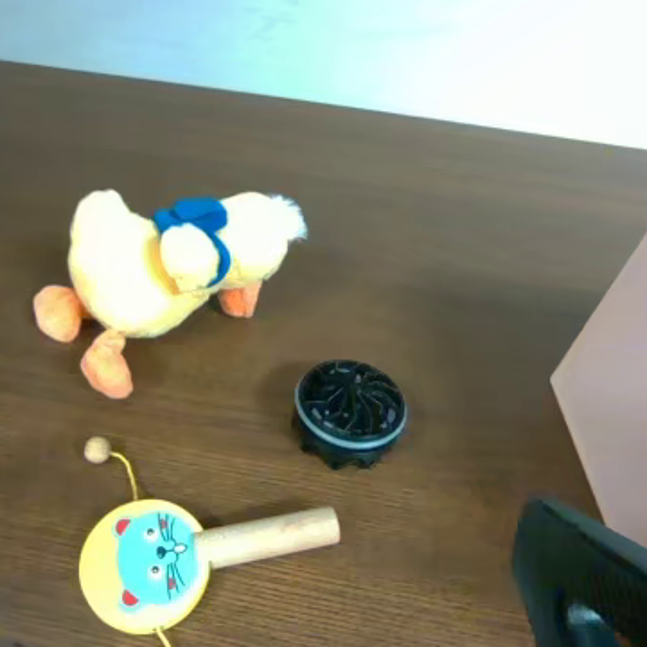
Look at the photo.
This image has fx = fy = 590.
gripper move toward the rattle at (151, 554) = Left 34 mm; down 104 mm; forward 90 mm.
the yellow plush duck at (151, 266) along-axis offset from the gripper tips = 193 mm.
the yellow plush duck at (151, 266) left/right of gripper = Left.
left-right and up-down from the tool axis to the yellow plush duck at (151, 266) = Left 43 mm; down 26 mm.
